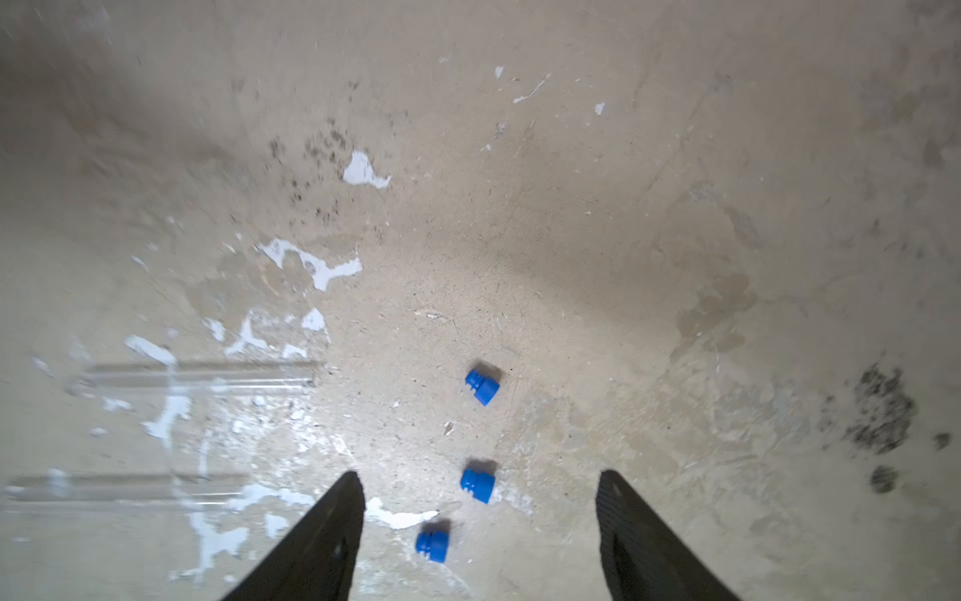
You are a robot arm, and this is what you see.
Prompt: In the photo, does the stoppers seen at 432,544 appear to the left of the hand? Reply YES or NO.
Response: YES

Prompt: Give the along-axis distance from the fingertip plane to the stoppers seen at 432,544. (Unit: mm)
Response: 63 mm

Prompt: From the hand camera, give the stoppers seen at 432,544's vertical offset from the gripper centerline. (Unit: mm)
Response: 135 mm down

